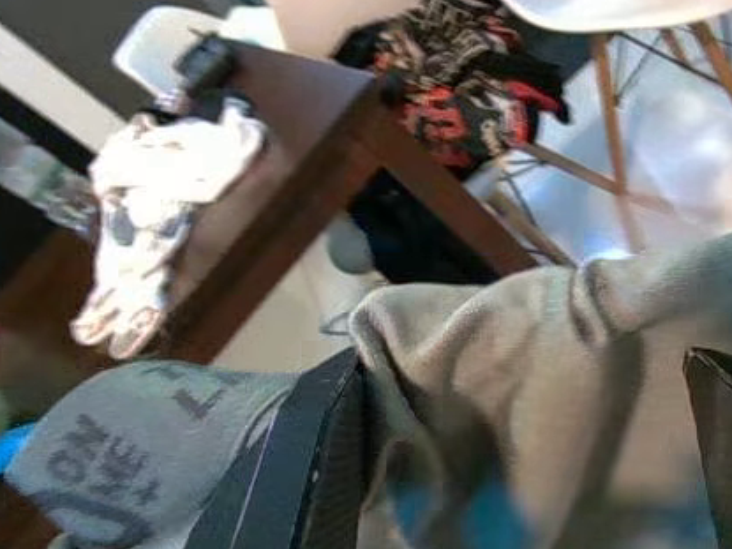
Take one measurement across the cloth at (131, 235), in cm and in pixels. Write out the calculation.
Real size ≈ 28.4 cm
Edge pixels: (74, 338), (196, 119)
Size in the image = √((196 - 74)² + (338 - 119)²) = 251 px
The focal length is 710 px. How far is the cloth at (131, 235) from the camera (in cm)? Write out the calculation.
Depth = focal length × real size / size in the image = 710 × 28.4 / 251 = 80.3 cm
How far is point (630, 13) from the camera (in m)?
0.960
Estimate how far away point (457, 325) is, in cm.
10.7
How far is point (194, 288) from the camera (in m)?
0.674
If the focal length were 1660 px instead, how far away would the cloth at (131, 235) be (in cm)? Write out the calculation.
Depth = focal length × real size / size in the image = 1660 × 28.4 / 251 = 187.8 cm
